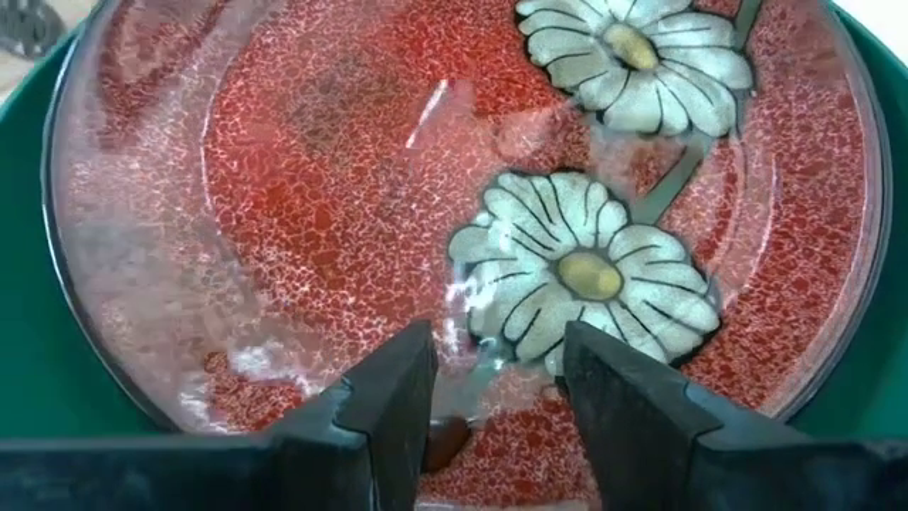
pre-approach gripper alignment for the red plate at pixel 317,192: left by 2.1 inches, up by 1.1 inches
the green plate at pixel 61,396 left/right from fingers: left by 4.3 inches
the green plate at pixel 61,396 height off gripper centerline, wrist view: down by 0.6 inches
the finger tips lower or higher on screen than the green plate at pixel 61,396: higher
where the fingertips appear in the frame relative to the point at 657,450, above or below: above
